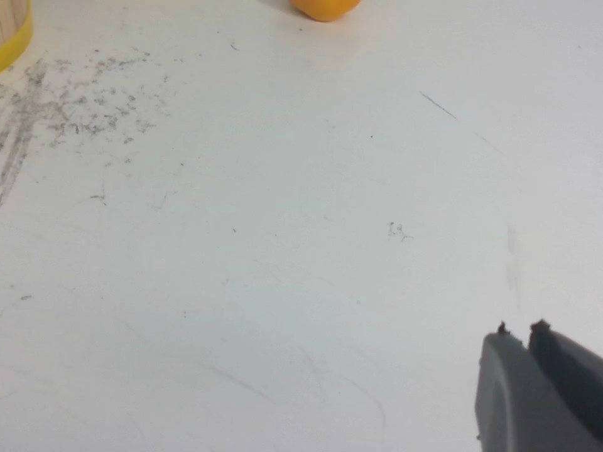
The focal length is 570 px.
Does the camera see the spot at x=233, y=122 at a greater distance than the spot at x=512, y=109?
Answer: Nope
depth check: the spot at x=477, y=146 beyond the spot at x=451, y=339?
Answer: Yep
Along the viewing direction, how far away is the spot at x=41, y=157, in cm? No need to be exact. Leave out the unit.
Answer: 32
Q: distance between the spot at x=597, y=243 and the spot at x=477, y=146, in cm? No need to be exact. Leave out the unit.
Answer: 10
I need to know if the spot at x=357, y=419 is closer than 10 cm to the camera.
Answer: Nope
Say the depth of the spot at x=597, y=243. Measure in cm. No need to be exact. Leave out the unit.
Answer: 34
